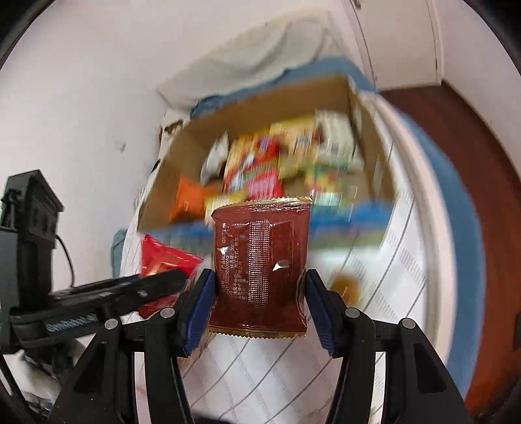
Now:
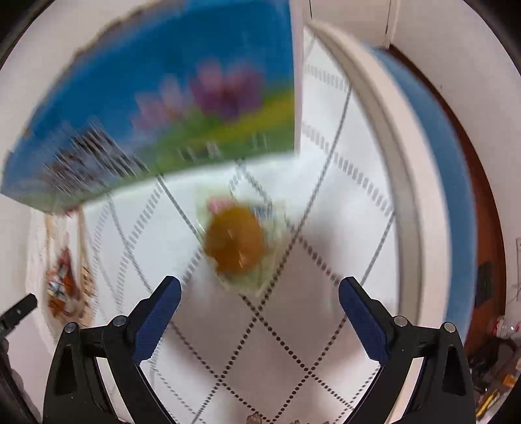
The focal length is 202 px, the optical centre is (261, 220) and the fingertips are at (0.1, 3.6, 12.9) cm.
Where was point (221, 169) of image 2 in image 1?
[339, 253]
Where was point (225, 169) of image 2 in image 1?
[341, 254]
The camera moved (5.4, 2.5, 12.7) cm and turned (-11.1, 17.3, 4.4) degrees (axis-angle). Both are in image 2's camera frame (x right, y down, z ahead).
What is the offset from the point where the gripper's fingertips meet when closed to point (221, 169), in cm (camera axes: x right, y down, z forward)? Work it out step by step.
Same point in image 1: (339, 253)
Lens distortion: too large to triangulate
Depth ≈ 14.4 cm
Right of the camera ≈ -2.9 cm
Down from the camera ≈ -3.8 cm
From the fingertips = (right, down, depth) − fingertips = (-2.9, -3.8, 14.4) − (0.1, 3.6, 12.9) = (-3.0, -7.4, 1.5) cm
Between the fingers? no
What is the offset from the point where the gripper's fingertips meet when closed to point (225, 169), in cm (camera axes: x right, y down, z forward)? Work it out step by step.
Same point in image 1: (341, 254)
Lens distortion: too large to triangulate
Depth ≈ 14.4 cm
Right of the camera ≈ -2.6 cm
Down from the camera ≈ -3.8 cm
From the fingertips = (right, down, depth) − fingertips = (-2.6, -3.8, 14.4) − (0.1, 3.6, 12.9) = (-2.7, -7.4, 1.5) cm
Between the fingers? no
